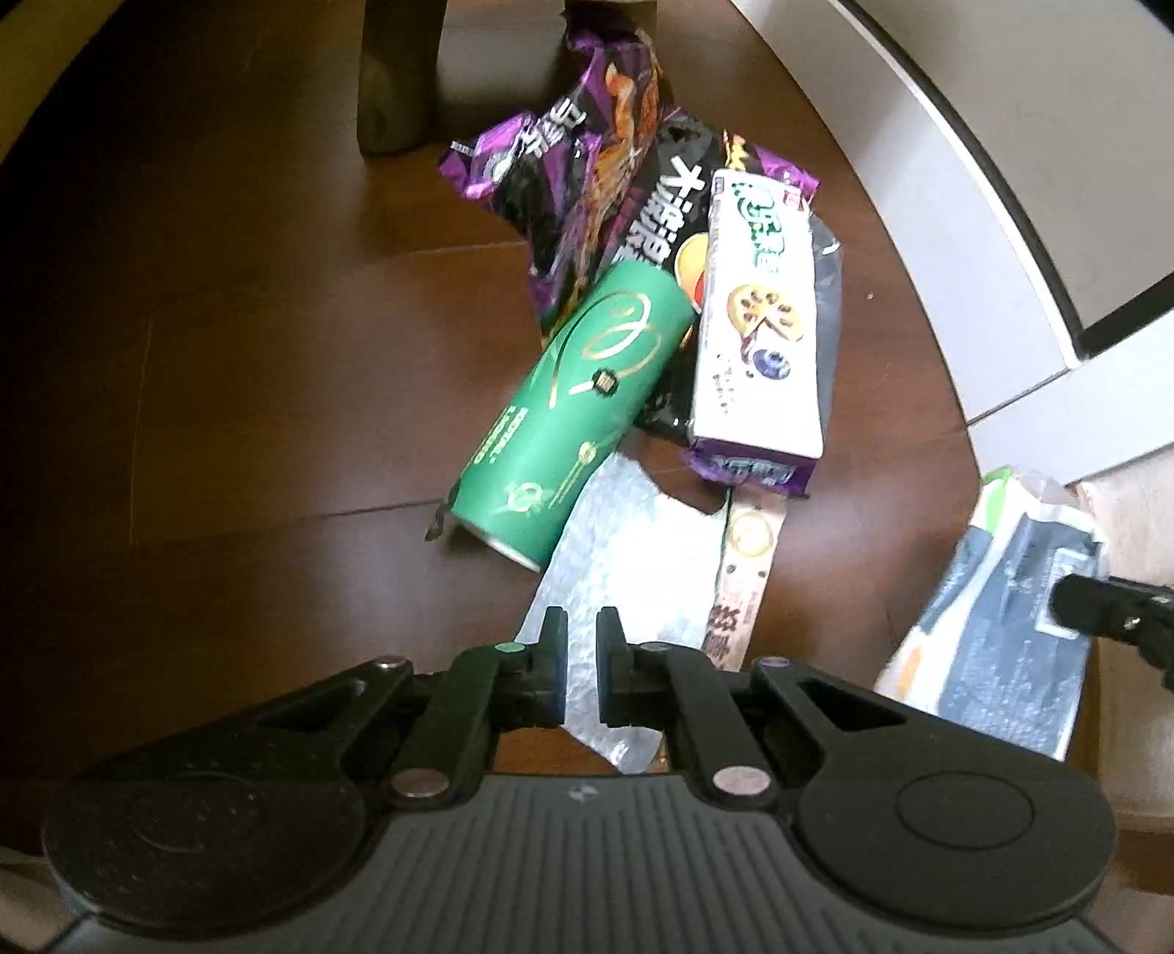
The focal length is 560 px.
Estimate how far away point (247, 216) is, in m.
0.265
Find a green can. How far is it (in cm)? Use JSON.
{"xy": [574, 404], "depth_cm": 21.3}
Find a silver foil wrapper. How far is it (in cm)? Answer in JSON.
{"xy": [632, 557], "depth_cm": 24.6}
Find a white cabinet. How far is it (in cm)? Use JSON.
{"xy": [954, 183], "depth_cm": 27.0}
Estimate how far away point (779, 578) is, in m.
0.264
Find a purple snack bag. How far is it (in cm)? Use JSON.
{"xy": [566, 183], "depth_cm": 18.5}
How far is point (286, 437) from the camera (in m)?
0.240
